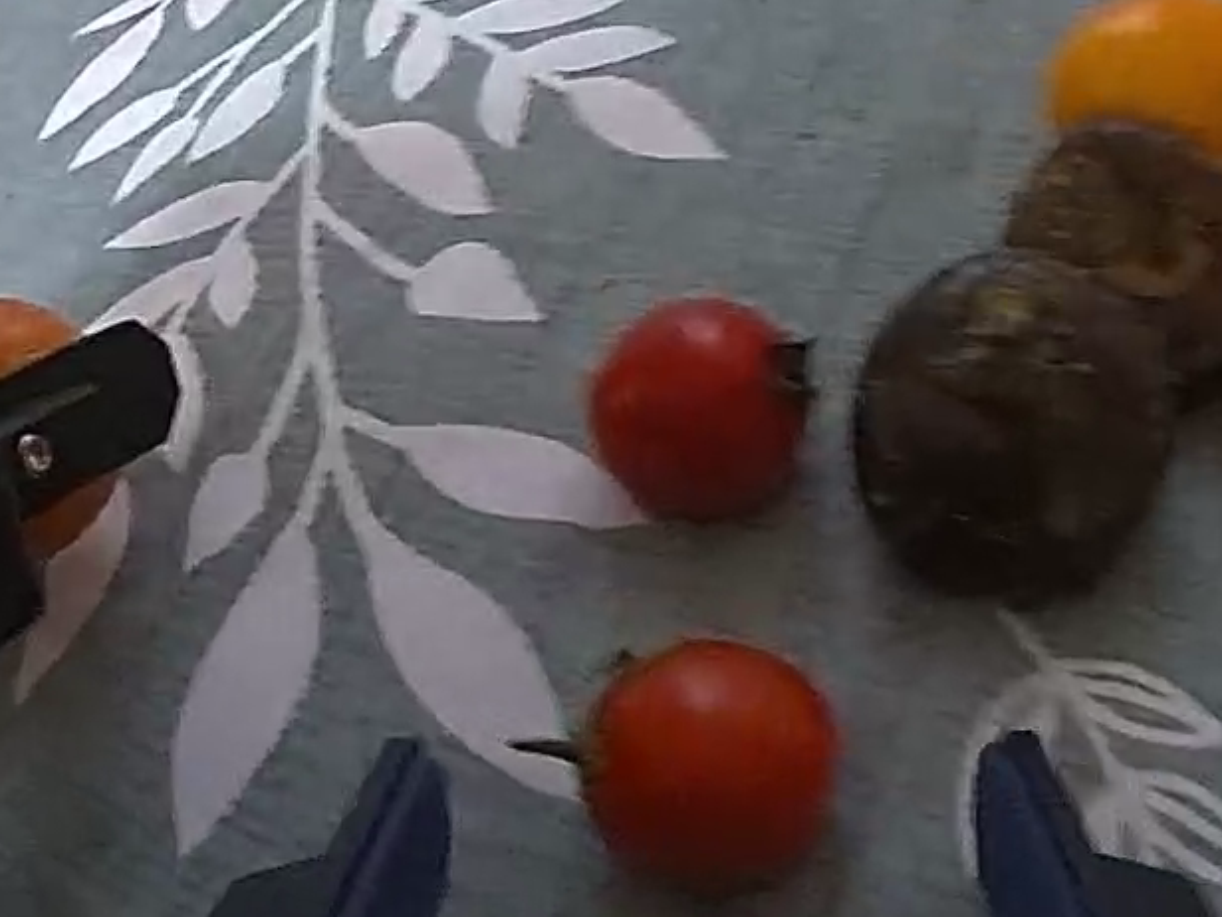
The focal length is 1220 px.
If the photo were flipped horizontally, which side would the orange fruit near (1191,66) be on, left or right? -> Left.
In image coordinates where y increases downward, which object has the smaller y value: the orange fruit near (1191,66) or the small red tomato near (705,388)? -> The orange fruit.
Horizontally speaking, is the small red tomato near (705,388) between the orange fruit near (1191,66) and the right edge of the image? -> No.
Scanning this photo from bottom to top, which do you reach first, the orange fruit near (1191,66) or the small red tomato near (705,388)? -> The small red tomato.
